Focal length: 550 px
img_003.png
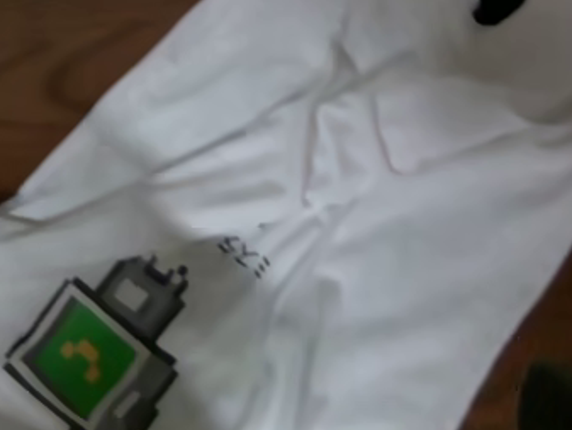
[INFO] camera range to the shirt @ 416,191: 328 mm
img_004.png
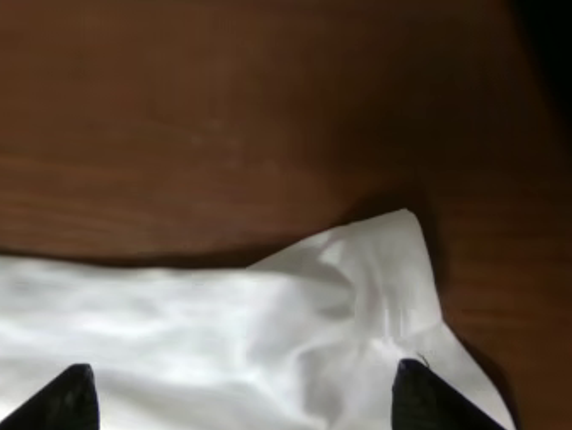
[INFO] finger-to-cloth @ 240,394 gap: 106 mm
